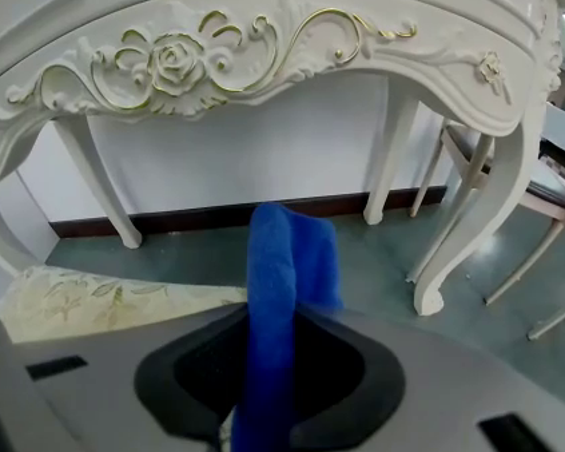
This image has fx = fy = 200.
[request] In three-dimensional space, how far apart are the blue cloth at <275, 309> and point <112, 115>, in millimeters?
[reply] About 175 mm.
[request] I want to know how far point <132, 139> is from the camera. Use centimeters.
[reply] Close to 48.6 cm.
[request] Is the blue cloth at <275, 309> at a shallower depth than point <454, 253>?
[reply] yes
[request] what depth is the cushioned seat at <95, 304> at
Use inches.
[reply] The cushioned seat at <95, 304> sits about 4.4 in away.
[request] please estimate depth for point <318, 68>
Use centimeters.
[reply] I'd estimate 11.1 cm.
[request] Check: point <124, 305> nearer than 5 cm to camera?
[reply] no
